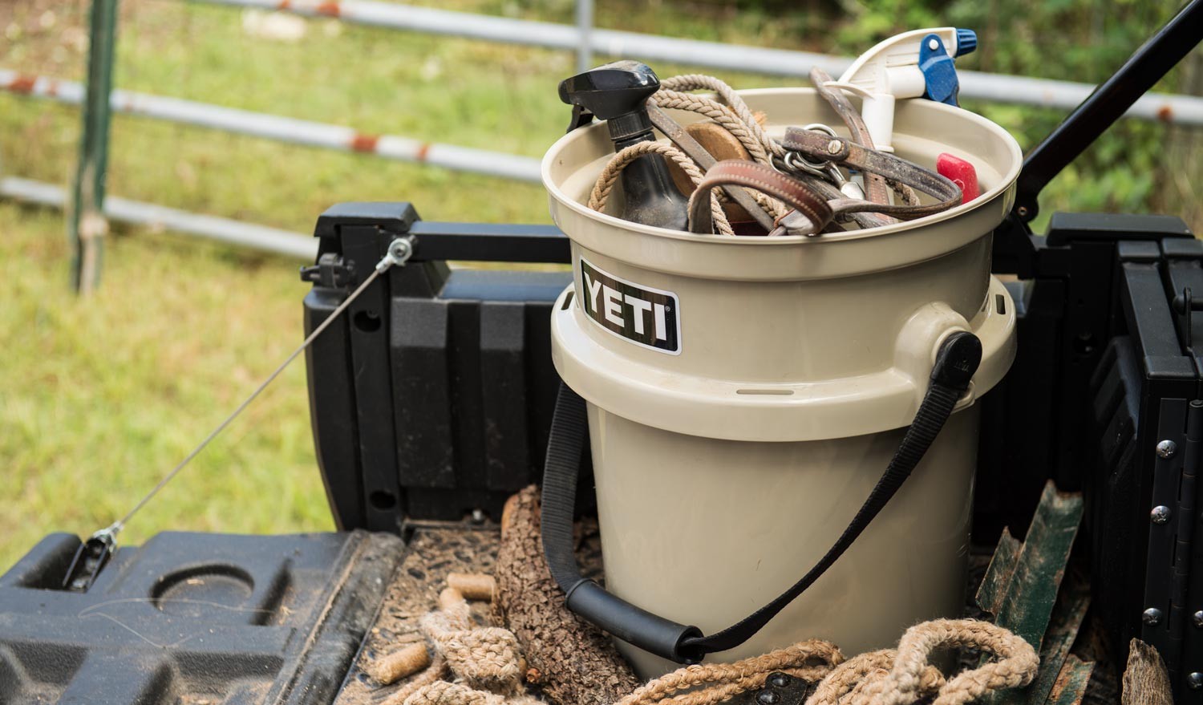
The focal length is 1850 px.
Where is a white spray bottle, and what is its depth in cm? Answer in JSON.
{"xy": [905, 74], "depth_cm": 126.2}
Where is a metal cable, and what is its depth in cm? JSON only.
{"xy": [243, 404], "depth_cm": 142.4}
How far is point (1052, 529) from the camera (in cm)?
130.6
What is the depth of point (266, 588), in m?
1.340
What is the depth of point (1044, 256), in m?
1.300
